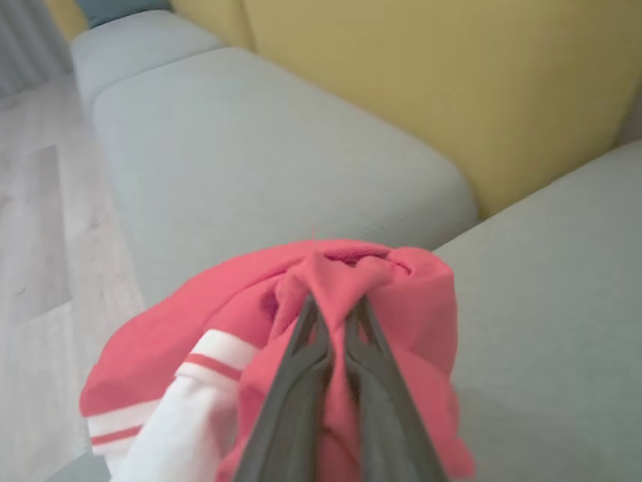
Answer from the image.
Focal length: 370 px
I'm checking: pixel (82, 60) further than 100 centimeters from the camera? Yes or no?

Yes

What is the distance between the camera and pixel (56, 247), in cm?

123.3

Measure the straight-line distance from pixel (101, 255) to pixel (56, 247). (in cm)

20.5

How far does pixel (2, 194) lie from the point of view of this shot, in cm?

158.5

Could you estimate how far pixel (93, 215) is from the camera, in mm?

1339

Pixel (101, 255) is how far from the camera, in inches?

45.9

